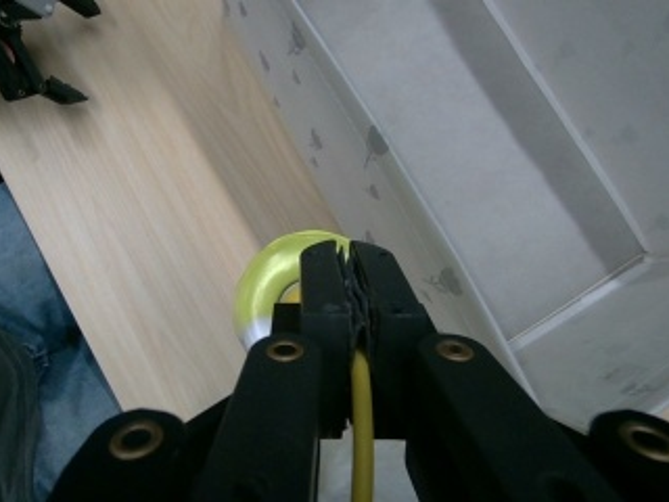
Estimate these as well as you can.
### Please report the distance between the lens and the point at 59,61. Reply in plain English.
The picture puts the point at 59,61 at a depth of 18 inches.

### Quick sanity check: the point at 168,396 more than 21 inches out from the camera?
no

### How far back from the lens is the point at 42,268? Reply in plain English.
The distance between the lens and the point at 42,268 is 17 inches.

### Distance, the point at 414,195 to the point at 59,61? Reply in plain English.
The 3D distance between the point at 414,195 and the point at 59,61 comes to 16 inches.

### The point at 387,187 closer than the point at 193,245?
yes

### What is the distance between the camera and the point at 414,195? Reply in plain English.
The scene depth at the point at 414,195 is 11 inches.

### Along the viewing direction, how far away is the point at 348,266? Reply in plain English.
Looking through the camera, the point at 348,266 is about 5 inches away.

### How far is the point at 348,266 from the point at 387,187? Reply in plain English.
A string stretched from the point at 348,266 to the point at 387,187 would measure 7 inches.

